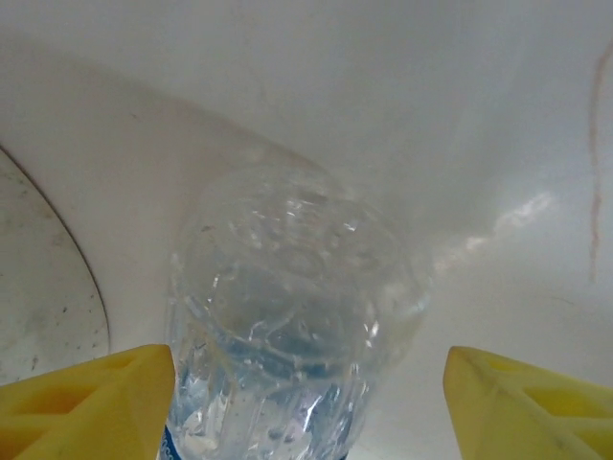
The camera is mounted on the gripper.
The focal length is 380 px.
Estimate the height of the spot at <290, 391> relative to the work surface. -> 2.5 centimetres.
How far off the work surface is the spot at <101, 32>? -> 0.0 centimetres.
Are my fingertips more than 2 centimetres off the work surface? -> Yes.
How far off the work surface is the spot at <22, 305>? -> 3.0 centimetres.
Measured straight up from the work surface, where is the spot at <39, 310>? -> 2.7 centimetres.
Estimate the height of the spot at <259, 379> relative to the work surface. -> 2.6 centimetres.
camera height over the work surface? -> 10.7 centimetres.
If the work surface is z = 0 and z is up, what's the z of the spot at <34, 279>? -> 2.1 centimetres.
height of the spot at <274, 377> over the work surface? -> 2.4 centimetres.
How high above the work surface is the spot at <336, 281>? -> 0.0 centimetres.
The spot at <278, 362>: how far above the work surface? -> 2.1 centimetres.
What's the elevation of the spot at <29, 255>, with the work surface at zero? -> 1.7 centimetres.
